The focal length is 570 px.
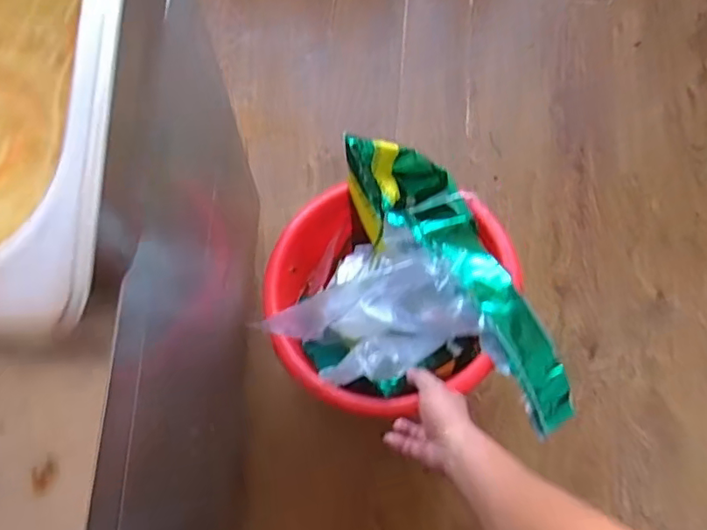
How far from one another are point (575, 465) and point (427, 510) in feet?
0.907

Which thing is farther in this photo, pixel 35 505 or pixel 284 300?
pixel 284 300

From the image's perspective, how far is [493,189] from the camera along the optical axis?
1171 mm

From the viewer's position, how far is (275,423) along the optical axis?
3.362 ft

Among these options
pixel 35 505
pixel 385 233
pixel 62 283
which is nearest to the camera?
pixel 62 283

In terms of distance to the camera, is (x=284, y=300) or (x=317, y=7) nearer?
(x=284, y=300)

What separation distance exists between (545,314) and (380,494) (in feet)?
1.511

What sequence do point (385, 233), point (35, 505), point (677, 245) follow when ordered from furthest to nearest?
point (677, 245) → point (385, 233) → point (35, 505)

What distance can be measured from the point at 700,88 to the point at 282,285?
38.83 inches

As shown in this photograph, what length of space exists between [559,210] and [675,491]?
1.795 ft

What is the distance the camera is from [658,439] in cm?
109.0

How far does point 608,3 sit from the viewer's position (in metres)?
1.262

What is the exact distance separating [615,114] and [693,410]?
1.949 ft

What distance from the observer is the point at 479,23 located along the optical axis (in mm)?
1238

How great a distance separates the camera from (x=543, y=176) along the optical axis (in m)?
1.173

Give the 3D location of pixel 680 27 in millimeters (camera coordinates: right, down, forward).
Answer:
(679, -497, 1257)

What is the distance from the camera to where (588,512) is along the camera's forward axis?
1.403 ft

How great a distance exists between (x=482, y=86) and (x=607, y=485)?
801mm

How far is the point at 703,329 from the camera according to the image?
1133 mm

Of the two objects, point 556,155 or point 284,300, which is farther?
point 556,155

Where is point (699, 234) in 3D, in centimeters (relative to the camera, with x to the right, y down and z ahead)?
(67.2, -5.9, 117.6)

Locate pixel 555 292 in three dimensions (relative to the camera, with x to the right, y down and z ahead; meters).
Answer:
(0.384, 0.053, 1.133)

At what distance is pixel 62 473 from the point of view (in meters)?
0.283
